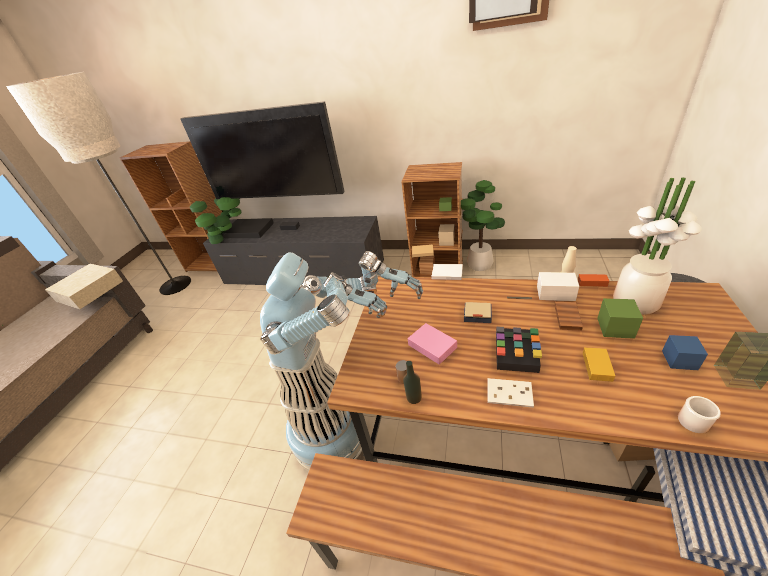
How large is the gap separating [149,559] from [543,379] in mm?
2233

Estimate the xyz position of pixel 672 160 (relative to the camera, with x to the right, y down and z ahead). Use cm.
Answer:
(228.5, -101.0, 285.9)

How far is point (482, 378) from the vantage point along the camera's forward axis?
5.284 ft

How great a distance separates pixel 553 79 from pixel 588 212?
3.967ft

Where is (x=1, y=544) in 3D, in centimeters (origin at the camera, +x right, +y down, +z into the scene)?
(-221.3, 148.4, 208.8)

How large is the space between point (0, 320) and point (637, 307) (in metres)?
4.526

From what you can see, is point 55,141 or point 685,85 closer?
point 685,85

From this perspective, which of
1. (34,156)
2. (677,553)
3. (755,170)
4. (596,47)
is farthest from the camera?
(34,156)

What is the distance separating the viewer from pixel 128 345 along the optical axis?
334.4 centimetres

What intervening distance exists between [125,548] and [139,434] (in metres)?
0.762

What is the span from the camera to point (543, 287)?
6.229 feet

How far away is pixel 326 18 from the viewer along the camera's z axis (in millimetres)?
2804

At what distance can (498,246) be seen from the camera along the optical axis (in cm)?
371.7

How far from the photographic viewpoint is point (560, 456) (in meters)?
2.043

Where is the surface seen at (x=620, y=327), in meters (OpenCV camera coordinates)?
(1.077, 0.180, 1.643)

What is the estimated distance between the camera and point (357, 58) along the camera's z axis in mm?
2930

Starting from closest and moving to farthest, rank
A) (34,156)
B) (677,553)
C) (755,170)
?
(677,553), (755,170), (34,156)

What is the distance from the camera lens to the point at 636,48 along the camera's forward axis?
2523 mm

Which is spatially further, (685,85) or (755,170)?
(685,85)

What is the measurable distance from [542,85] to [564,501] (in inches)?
110.23

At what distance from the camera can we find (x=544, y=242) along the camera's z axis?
358.0cm

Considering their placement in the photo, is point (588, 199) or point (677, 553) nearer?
point (677, 553)

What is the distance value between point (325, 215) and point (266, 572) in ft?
10.088
